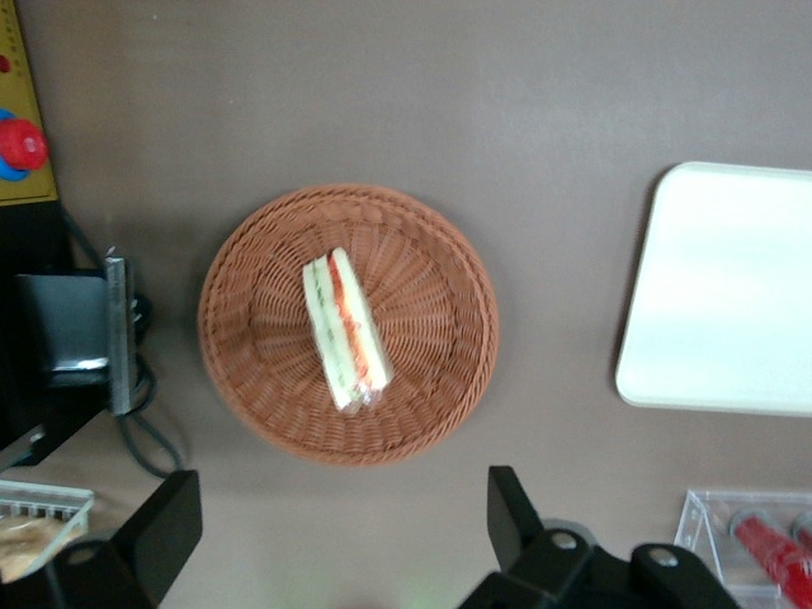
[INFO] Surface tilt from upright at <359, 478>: 90 degrees
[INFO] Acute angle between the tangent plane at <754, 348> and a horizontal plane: 0 degrees
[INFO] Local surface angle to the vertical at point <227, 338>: 30 degrees
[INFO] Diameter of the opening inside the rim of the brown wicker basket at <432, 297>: 273 mm
